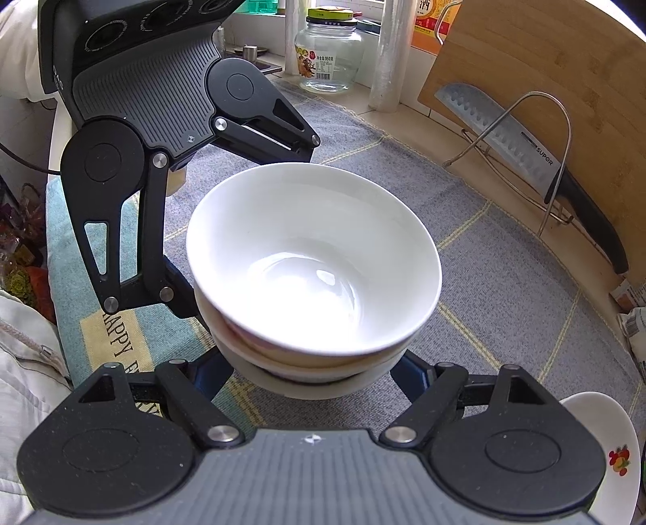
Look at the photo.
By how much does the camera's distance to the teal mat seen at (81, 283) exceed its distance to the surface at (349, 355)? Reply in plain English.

Around 5.2 in deeper.

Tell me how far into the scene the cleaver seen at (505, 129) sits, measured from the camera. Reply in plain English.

Estimated at 9.8 in.

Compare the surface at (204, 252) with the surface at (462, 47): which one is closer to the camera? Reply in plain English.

It's the surface at (204, 252).

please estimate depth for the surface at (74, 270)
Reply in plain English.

Roughly 8.6 in from the viewpoint.

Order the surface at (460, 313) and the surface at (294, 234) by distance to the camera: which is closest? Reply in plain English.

Looks like the surface at (294, 234).

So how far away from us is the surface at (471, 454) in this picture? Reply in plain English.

Roughly 1.8 in from the viewpoint.

